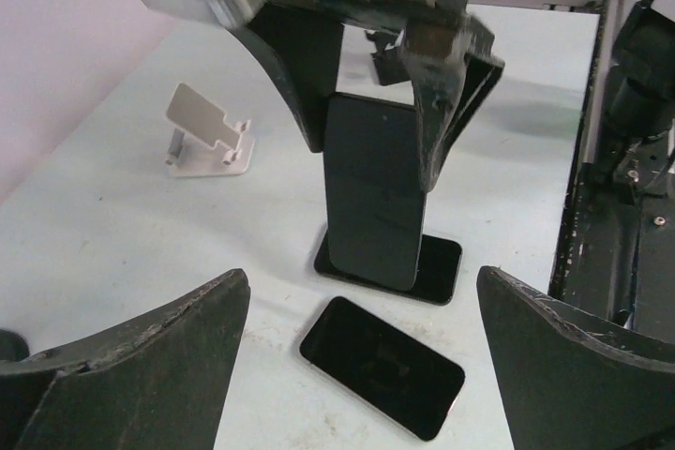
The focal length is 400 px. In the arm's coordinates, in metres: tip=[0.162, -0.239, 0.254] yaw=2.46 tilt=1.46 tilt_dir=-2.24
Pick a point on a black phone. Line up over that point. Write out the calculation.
Black phone: at (407, 380)
Spot straight below the gripper: (403, 396)
Error right in the picture ≈ 0.004 m
Error up in the picture ≈ 0.014 m
Picture right, in the arm's axes = (cos(yaw), sin(yaw)) = (cos(2.46), sin(2.46)) = (-0.777, 0.630)
Picture up, in the arm's axes = (-sin(yaw), cos(yaw)) = (-0.630, -0.777)
Move = error right × picture right + error up × picture up = 0.004 × (-0.777, 0.630) + 0.014 × (-0.630, -0.777) = (-0.012, -0.008) m
New position = tip + move = (0.162, -0.239) + (-0.012, -0.008) = (0.150, -0.247) m
Length of the move = √((-0.012)² + (-0.008)²) = 0.014 m
Lined up already (within 0.02 m)? 0.014 < 0.02, so yes
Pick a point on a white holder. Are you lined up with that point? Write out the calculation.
White holder: at (211, 145)
Spot straight below the gripper: (403, 396)
Error right in the picture ≈ -0.210 m
Error up in the picture ≈ 0.278 m
Picture right, in the arm's axes = (cos(yaw), sin(yaw)) = (cos(2.46), sin(2.46)) = (-0.777, 0.630)
Picture up, in the arm's axes = (-sin(yaw), cos(yaw)) = (-0.630, -0.777)
Move = error right × picture right + error up × picture up = -0.210 × (-0.777, 0.630) + 0.278 × (-0.630, -0.777) = (-0.012, -0.348) m
New position = tip + move = (0.162, -0.239) + (-0.012, -0.348) = (0.150, -0.587) m
Length of the move = √((-0.012)² + (-0.348)²) = 0.348 m
Lined up (within 0.02 m)? 0.348 ≥ 0.02, so no
